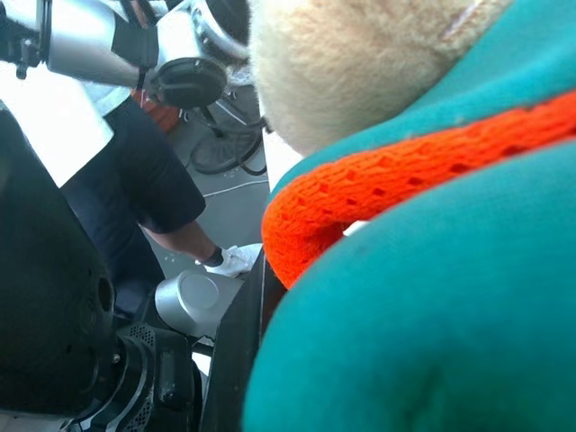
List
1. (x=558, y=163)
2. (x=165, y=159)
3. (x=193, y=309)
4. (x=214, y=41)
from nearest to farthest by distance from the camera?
(x=558, y=163) → (x=214, y=41) → (x=193, y=309) → (x=165, y=159)

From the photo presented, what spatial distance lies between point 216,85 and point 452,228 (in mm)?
287

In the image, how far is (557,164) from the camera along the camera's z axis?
43 millimetres

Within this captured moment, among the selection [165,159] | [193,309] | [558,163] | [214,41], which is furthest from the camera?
[165,159]

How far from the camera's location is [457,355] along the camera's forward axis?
50 mm

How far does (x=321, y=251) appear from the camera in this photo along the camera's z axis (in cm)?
6.5

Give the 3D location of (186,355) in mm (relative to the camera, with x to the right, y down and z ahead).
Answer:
(-104, 150, 379)

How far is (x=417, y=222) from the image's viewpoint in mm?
50

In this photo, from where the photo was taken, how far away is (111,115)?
0.631 meters

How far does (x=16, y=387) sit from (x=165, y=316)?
0.236 metres

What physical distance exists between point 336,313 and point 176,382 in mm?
342

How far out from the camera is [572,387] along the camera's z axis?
4.7 centimetres

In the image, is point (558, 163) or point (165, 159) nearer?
point (558, 163)

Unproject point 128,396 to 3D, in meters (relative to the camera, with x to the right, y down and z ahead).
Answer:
(-0.134, 0.156, 0.302)

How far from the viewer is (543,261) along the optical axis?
43mm

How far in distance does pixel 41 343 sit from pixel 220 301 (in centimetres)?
25.7

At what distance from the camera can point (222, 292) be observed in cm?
46.2

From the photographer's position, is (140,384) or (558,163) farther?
(140,384)

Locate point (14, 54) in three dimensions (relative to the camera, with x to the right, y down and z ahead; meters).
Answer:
(-0.194, -0.117, 0.253)

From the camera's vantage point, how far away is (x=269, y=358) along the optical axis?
2.25 inches

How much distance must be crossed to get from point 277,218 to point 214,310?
40.6 cm

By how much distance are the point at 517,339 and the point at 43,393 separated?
0.253 metres

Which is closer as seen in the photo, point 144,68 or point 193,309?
point 144,68
